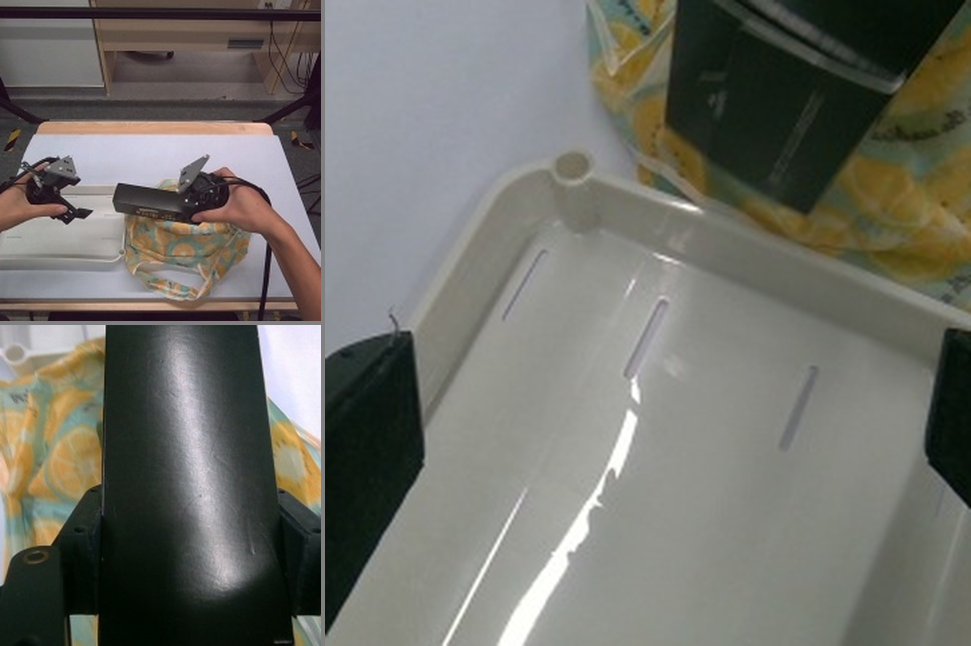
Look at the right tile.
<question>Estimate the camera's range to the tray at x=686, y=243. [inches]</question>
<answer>9.1 inches</answer>
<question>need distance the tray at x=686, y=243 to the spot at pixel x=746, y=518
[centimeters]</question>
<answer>10.5 centimeters</answer>
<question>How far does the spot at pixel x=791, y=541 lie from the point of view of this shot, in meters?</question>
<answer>0.210 meters</answer>
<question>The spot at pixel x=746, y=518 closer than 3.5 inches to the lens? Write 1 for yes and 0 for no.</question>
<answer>0</answer>
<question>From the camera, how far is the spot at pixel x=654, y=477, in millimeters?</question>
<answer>217 millimeters</answer>
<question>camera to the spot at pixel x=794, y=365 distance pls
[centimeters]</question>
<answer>23.0 centimeters</answer>
